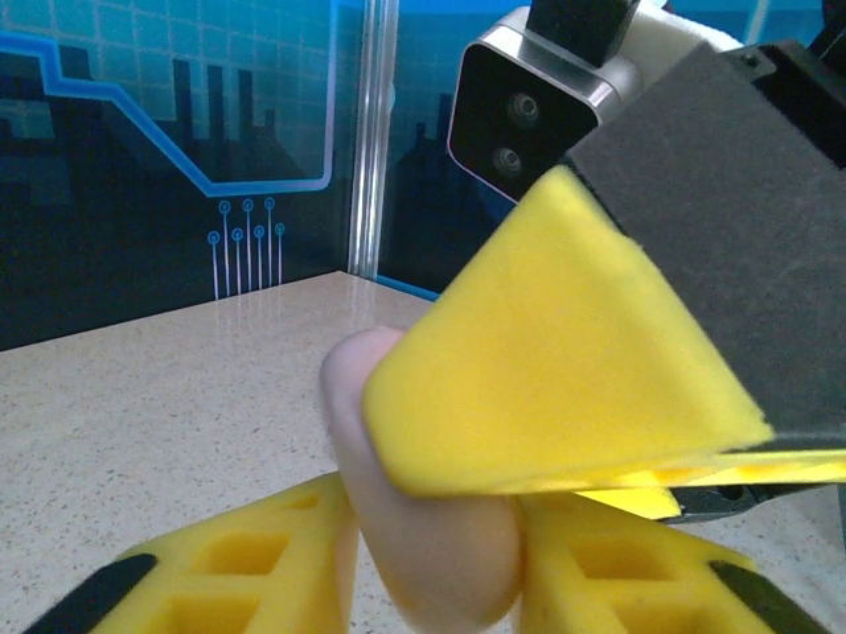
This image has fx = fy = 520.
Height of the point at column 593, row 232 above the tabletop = 25.1 cm
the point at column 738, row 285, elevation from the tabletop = 24.8 cm
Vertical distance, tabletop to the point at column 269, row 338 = 0.0 cm
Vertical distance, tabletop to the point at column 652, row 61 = 27.8 cm
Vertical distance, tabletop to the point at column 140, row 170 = 17.4 cm
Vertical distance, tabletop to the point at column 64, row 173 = 17.2 cm
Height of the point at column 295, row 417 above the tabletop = 0.0 cm
